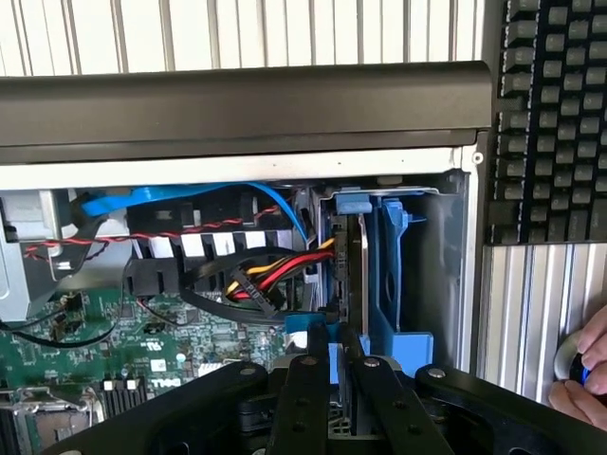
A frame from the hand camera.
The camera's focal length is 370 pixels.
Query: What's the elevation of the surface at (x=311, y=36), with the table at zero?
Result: 0 mm
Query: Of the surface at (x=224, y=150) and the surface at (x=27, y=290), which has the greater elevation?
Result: the surface at (x=224, y=150)
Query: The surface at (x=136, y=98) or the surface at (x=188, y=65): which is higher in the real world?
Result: the surface at (x=136, y=98)
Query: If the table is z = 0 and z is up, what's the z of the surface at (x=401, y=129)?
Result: 179 mm
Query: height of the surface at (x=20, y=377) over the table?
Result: 18 mm
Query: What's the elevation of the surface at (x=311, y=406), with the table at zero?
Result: 269 mm
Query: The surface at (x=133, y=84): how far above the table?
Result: 175 mm
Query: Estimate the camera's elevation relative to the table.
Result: 343 mm
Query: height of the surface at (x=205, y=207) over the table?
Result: 111 mm
